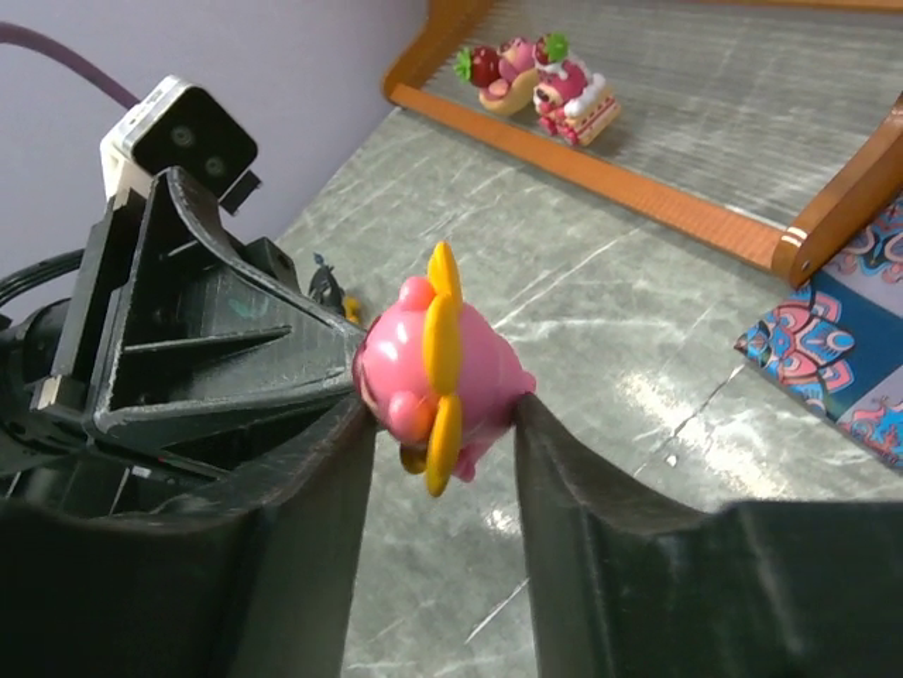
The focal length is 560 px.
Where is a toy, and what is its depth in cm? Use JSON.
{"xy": [438, 375], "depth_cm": 11.7}
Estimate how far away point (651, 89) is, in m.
0.41
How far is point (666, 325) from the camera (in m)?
0.32
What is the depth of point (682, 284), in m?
0.32
